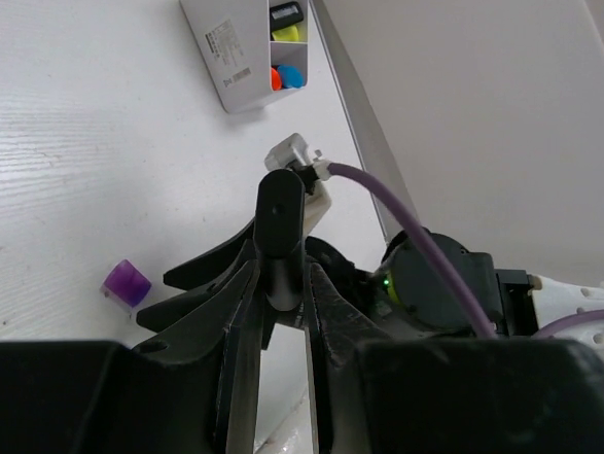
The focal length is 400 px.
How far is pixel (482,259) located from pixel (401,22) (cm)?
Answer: 67.8 cm
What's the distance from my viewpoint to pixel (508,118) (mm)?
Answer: 749 mm
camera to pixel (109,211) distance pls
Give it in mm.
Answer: 331 mm
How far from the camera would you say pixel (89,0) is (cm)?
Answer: 35.8 cm
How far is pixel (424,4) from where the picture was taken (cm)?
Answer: 74.4 cm
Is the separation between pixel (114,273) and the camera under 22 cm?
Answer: no
